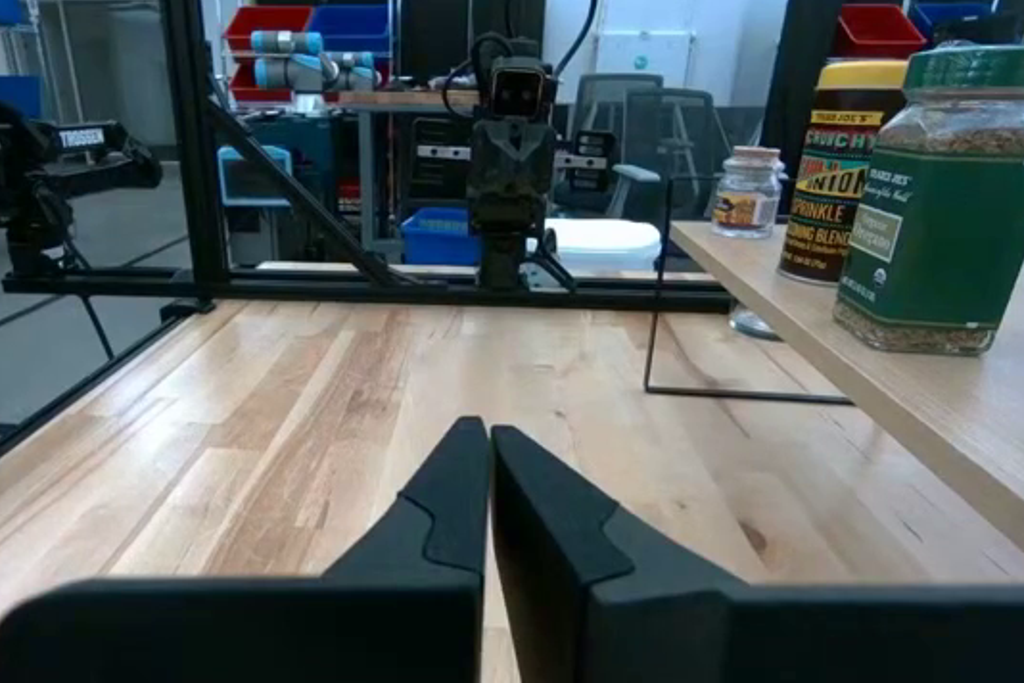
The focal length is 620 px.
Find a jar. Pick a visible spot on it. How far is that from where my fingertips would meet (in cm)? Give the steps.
Where the fingertips would meet: at (491, 449), depth ≈ 10.9 cm
Jar: at (950, 211), depth ≈ 21.6 cm
Forward = object depth − fingertip depth = 21.6 − 10.9 = 10.7 cm
Right of the fingertips ≈ 17.2 cm
Down from the fingertips ≈ -6.5 cm
Distance = √(forward² + right² + down²) = √(10.7² + 17.2² + (-6.5)²) = 21.3 cm
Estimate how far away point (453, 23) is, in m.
3.408
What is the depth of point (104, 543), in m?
0.353
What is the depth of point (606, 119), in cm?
357.0
